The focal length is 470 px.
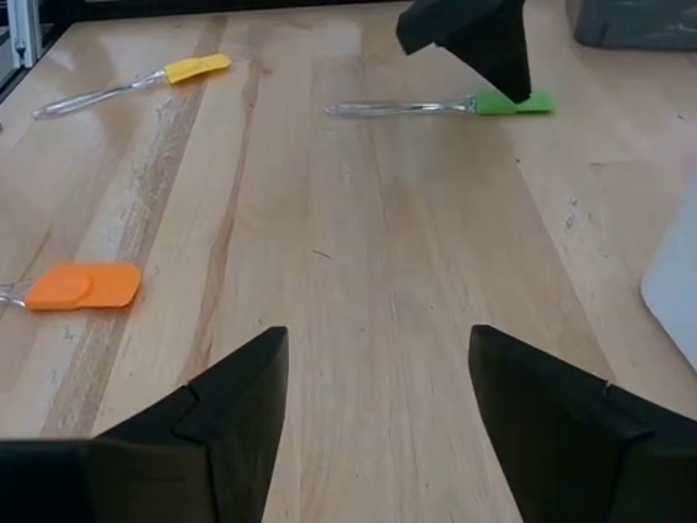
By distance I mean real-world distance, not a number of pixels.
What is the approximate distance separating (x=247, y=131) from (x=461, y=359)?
0.239 meters

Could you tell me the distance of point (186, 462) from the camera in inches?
2.00

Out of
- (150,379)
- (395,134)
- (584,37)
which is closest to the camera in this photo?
(150,379)

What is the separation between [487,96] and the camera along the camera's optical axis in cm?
38.0

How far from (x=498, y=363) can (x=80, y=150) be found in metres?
0.363

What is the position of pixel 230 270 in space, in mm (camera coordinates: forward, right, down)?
(264, -67, 5)

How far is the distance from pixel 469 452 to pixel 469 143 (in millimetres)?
222

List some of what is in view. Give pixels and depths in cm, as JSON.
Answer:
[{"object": "green spatula", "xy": [447, 106], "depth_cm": 37.5}]

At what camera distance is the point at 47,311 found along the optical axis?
0.810 feet

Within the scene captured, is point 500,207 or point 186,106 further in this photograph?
point 186,106

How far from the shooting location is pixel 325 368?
0.221m

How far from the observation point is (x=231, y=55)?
0.450 m

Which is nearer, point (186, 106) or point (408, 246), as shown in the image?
point (408, 246)

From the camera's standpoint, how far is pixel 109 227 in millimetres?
291

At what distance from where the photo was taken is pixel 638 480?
2.24 inches

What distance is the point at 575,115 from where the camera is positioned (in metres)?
0.360

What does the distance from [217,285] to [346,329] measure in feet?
0.252

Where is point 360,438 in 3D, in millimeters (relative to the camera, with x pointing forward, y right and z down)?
(198, 5, 74)
